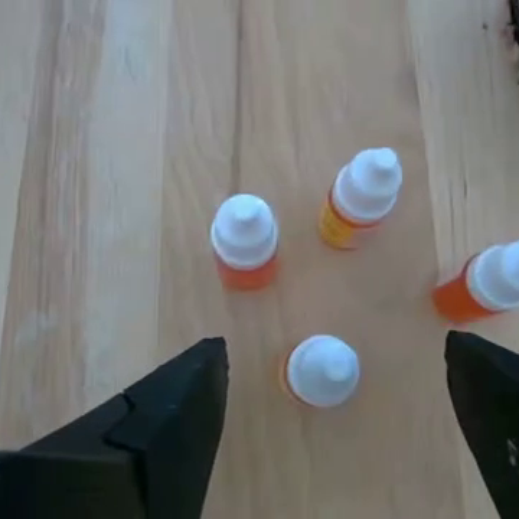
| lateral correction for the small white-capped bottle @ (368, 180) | Right 0.9 centimeters. |
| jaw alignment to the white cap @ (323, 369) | Left 0.3 centimeters, then down 0.1 centimeters. |
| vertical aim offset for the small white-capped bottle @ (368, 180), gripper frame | Up 3.5 centimeters. |
